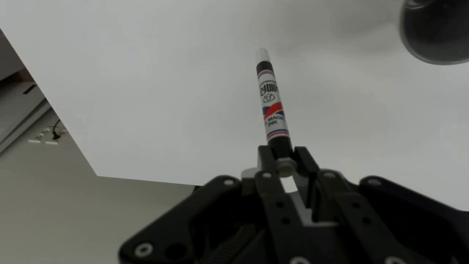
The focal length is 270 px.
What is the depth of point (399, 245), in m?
0.076
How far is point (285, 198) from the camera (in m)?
0.101
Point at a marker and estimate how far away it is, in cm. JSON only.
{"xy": [277, 134], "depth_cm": 18.0}
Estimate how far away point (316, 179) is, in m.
0.128
